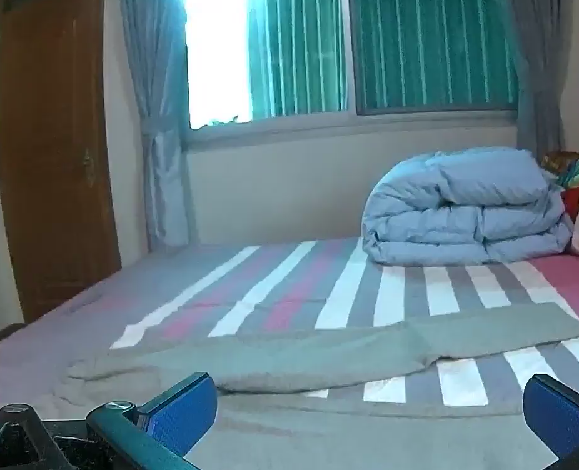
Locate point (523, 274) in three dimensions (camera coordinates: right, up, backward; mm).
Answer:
(520, -85, -939)

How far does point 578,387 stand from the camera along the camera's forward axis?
1.555ft

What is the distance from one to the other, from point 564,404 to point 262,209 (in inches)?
76.35

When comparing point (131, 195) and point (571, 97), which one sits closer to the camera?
point (571, 97)

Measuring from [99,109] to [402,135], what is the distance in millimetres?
1434

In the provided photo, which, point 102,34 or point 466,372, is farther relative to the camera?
point 102,34

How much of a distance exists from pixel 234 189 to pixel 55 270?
1.128 meters

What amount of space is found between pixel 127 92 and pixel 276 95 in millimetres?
714

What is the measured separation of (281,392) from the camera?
59.2cm

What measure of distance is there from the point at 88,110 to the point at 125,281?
1194 millimetres

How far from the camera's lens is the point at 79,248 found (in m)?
2.218

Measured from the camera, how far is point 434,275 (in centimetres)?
101.5

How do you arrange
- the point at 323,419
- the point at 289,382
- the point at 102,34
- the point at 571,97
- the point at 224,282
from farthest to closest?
the point at 102,34
the point at 571,97
the point at 224,282
the point at 289,382
the point at 323,419

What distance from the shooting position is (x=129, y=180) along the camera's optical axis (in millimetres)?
2112

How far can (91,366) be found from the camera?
2.356 ft

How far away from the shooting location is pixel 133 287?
4.014 feet

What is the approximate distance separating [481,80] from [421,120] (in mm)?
357

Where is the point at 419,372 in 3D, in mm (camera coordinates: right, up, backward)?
(176, -190, -597)

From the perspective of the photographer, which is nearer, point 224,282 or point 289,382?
point 289,382

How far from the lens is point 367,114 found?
6.405 feet

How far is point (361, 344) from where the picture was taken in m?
0.711

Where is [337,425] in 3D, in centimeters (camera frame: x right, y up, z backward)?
(5.1, -22.1, -50.2)

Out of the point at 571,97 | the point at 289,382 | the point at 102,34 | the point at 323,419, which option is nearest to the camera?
the point at 323,419
